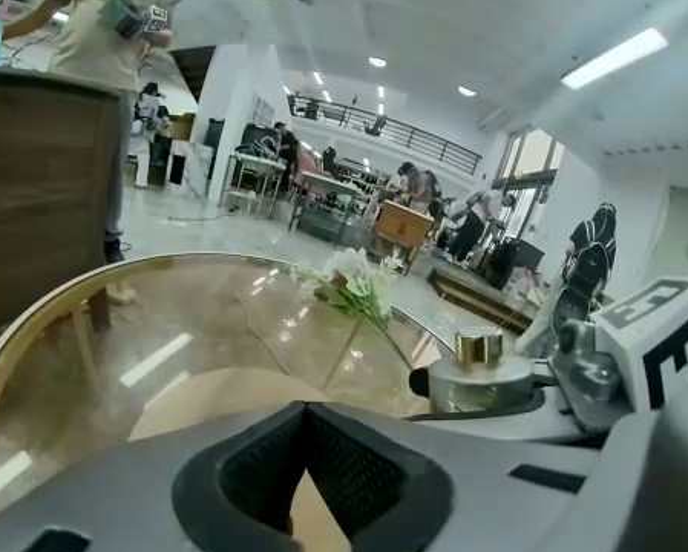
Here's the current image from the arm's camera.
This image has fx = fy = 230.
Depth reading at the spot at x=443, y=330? The spot at x=443, y=330 sits about 6.2 ft away.
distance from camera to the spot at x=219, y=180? Estimated at 9.0 ft.
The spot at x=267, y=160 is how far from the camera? Roughly 8.2 ft from the viewpoint.
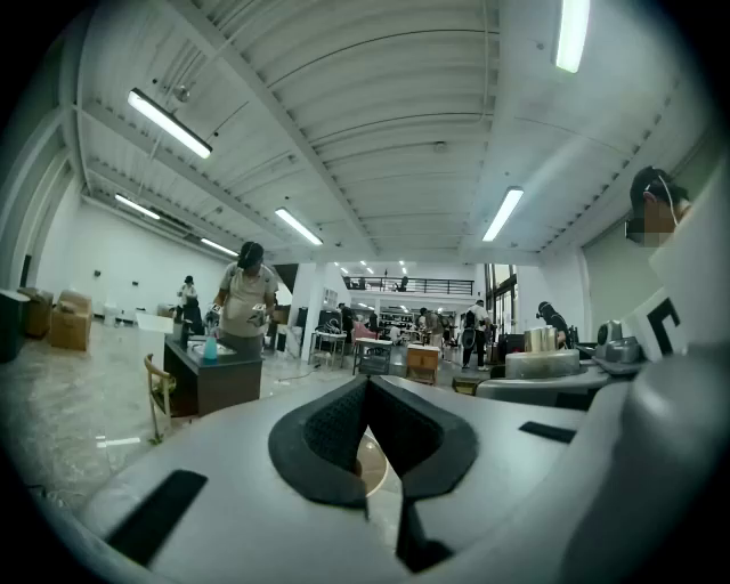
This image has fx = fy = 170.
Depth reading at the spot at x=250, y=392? The spot at x=250, y=392 sits about 3.0 ft away.
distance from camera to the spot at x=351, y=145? Estimated at 4.6 ft.
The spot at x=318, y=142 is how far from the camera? Roughly 4.5 ft from the viewpoint.
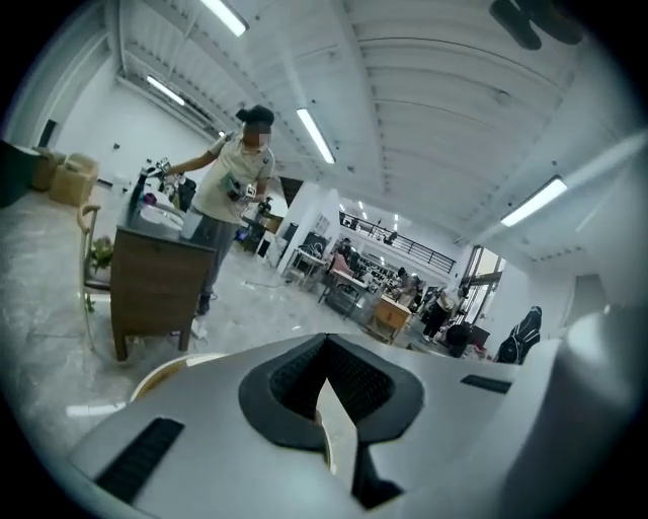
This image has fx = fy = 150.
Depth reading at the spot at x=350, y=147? The spot at x=350, y=147 sits about 8.3 ft away.
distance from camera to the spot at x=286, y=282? Estimated at 7.9 ft.
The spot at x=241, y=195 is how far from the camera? Roughly 2.7 ft from the viewpoint.
